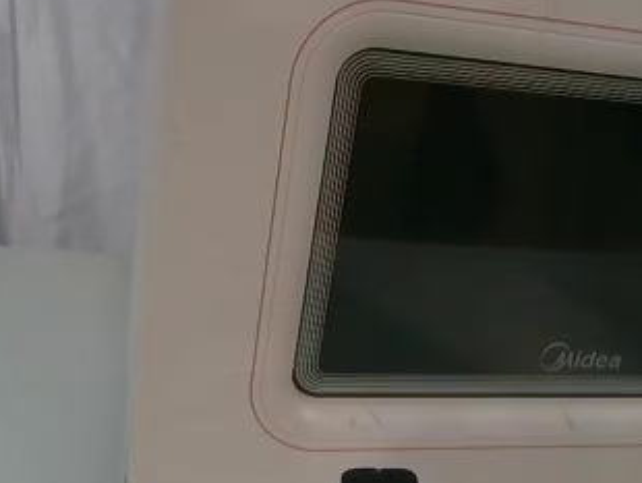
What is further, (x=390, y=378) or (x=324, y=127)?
(x=390, y=378)

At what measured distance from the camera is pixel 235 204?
252mm

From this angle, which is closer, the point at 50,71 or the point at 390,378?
the point at 390,378

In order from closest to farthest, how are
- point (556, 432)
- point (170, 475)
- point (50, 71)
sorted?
point (170, 475)
point (556, 432)
point (50, 71)

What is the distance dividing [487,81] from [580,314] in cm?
10.4

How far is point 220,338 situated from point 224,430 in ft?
0.122

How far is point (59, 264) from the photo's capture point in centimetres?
54.0

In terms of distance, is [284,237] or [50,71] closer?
[284,237]

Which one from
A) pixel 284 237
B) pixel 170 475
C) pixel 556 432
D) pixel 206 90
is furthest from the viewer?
pixel 556 432

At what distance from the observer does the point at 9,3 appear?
0.555m

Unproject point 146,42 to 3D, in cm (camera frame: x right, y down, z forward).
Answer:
(-12.5, -14.2, 58.0)

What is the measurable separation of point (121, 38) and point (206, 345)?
0.367 metres

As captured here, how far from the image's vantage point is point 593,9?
25.1 centimetres

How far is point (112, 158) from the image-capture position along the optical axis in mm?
608

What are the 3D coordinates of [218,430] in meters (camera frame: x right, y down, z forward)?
(-0.035, 0.065, 0.288)

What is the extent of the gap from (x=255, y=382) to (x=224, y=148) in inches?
3.36

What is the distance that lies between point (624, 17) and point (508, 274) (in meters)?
0.096

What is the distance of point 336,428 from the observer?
29.9 cm

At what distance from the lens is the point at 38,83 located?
578 millimetres

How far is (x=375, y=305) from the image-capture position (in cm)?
28.8

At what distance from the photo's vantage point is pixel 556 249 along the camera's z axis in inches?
11.63

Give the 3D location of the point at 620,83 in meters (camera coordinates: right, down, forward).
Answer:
(0.099, -0.052, 0.268)

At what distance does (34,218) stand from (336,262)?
1.328ft
